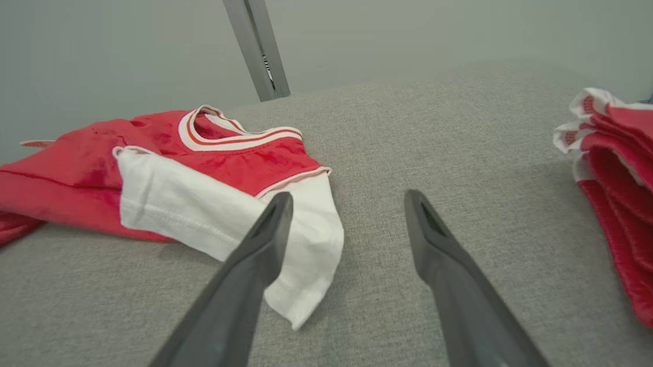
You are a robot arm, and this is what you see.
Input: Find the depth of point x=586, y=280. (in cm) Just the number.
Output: 13.5
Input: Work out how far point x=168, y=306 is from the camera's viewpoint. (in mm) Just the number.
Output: 162
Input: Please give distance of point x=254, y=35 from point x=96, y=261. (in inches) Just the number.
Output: 20.8
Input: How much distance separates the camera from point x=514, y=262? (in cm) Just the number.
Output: 14.8
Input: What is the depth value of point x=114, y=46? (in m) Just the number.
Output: 0.569
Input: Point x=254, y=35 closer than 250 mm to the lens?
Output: no
